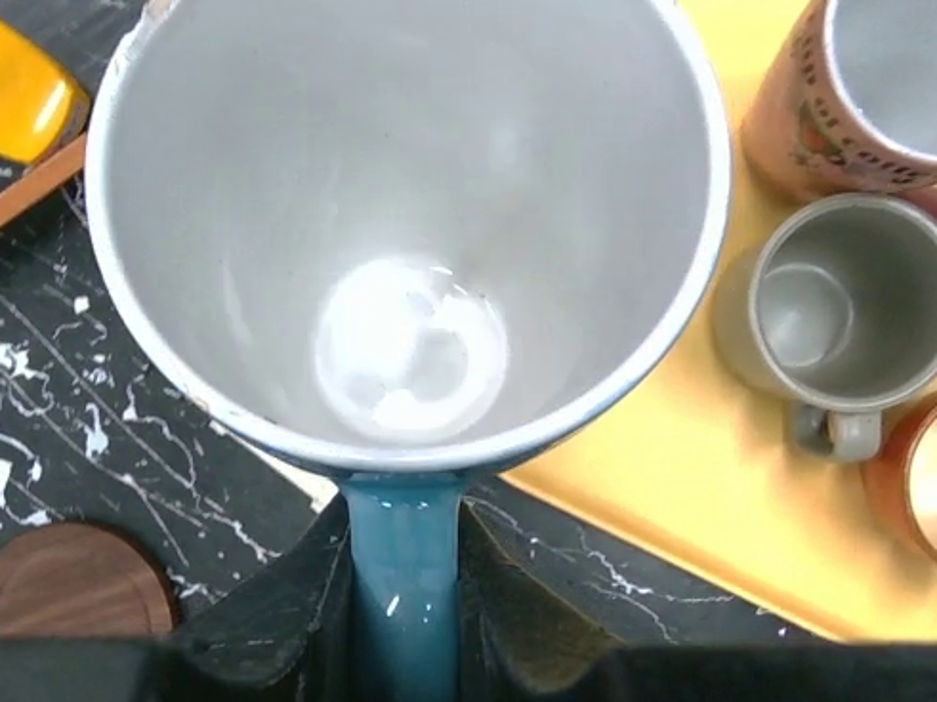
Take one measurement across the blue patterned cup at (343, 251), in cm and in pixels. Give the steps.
Real size ≈ 7.3 cm
Edge pixels: (95, 110), (609, 404)
Apparent size = sqrt((609 - 95)^2 + (404 - 110)^2) = 592 px
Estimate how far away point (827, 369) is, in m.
0.26
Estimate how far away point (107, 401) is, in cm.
30.4
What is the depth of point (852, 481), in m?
0.28
